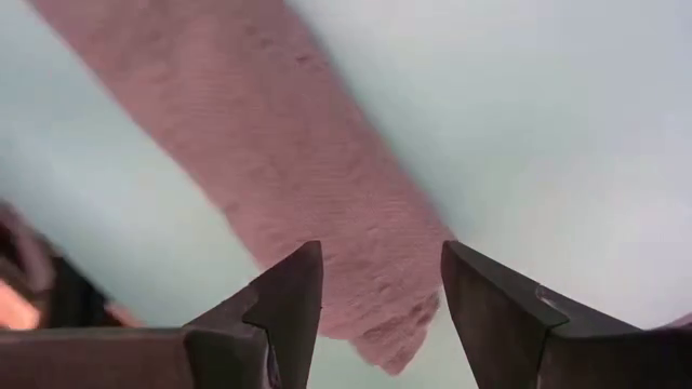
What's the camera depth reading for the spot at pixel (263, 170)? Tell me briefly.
I'd estimate 0.165 metres.

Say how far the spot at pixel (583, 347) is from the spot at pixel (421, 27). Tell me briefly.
Close to 0.132 metres.

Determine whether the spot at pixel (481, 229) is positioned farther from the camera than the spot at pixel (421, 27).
yep

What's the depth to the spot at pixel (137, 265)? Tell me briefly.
0.217 metres or so.

